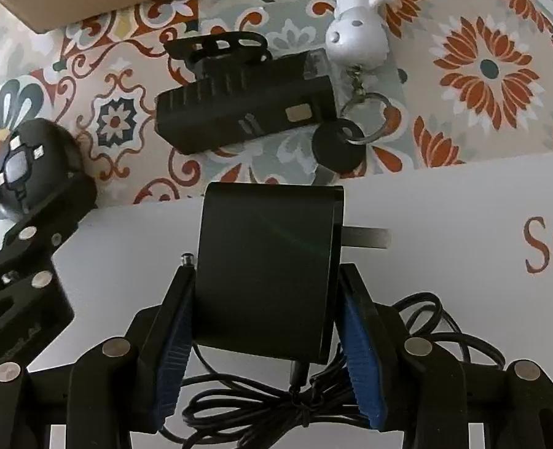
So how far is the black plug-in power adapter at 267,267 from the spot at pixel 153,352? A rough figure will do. 4 cm
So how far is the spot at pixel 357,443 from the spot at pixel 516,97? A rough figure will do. 17 cm
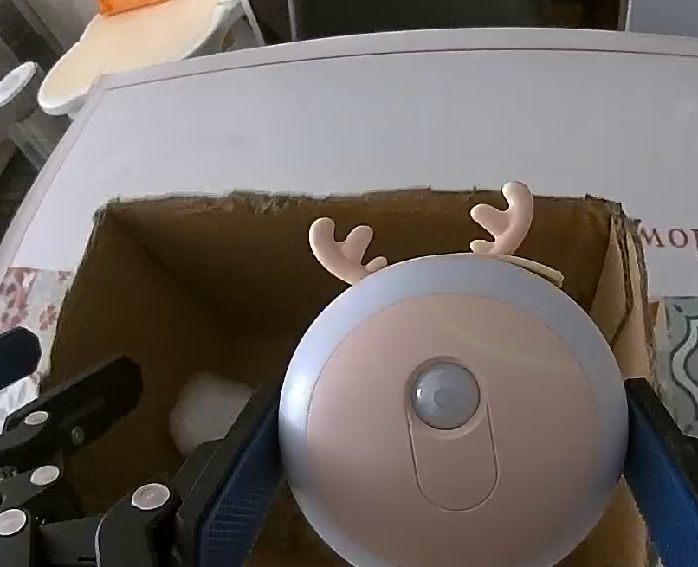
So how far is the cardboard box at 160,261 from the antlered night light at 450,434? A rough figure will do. 23 cm
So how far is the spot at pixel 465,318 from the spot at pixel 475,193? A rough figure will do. 11 cm
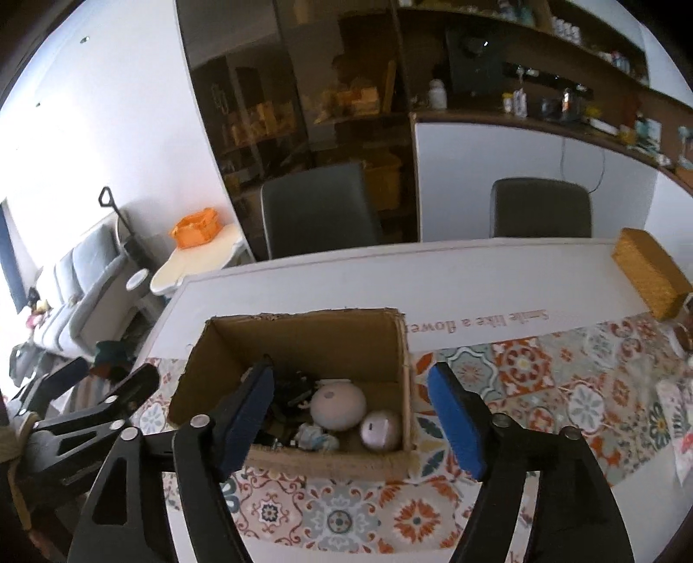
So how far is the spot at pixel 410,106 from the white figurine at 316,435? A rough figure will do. 106 cm
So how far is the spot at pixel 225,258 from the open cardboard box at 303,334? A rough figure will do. 111 cm
